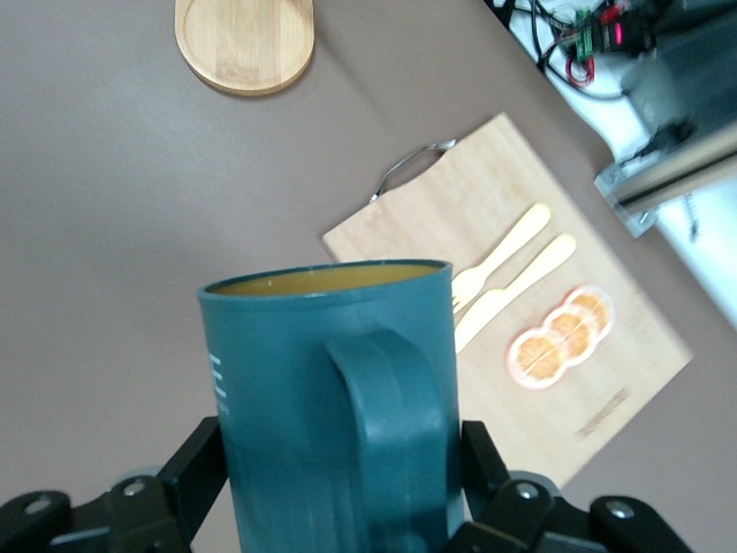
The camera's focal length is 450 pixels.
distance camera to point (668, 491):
46 centimetres
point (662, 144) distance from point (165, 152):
54 centimetres
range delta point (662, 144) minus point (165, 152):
9 centimetres
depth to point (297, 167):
45 centimetres
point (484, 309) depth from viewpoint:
43 centimetres
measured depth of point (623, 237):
49 centimetres
